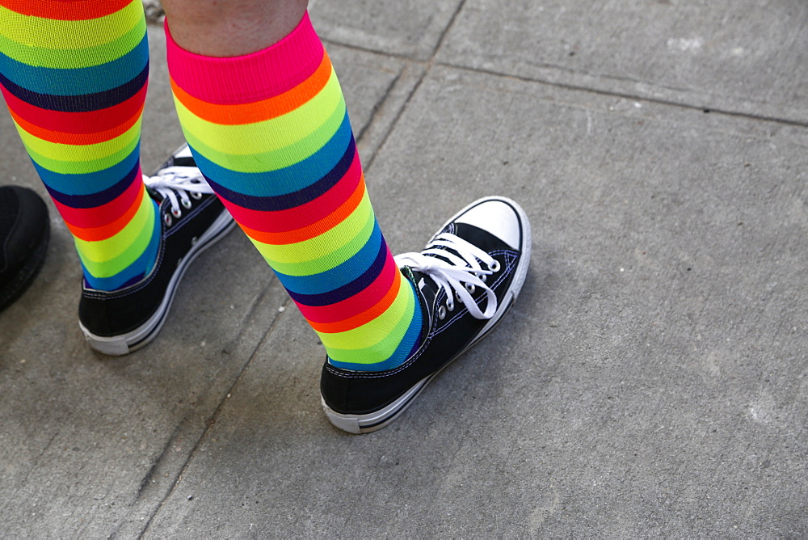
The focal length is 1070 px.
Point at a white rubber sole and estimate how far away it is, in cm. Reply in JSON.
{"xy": [422, 384], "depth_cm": 102.1}
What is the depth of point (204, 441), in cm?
102.0
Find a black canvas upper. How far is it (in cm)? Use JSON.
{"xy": [433, 336], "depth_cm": 99.5}
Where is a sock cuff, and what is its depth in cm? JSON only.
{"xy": [247, 68], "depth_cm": 74.7}
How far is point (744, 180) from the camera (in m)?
1.16
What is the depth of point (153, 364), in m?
1.08
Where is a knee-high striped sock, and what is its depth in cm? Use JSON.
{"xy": [300, 191], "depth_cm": 79.6}
